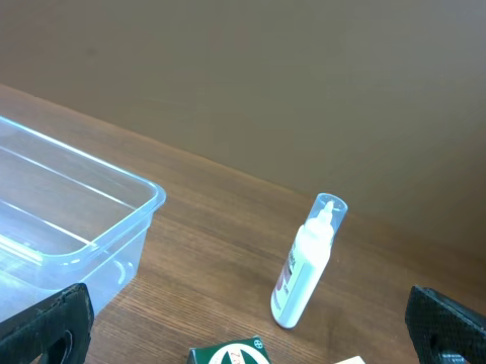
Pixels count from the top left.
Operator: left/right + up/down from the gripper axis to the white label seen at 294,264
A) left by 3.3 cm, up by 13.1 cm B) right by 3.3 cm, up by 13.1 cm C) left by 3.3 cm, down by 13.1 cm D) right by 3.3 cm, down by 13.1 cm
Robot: D
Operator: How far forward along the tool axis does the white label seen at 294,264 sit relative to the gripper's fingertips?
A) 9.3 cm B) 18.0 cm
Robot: B
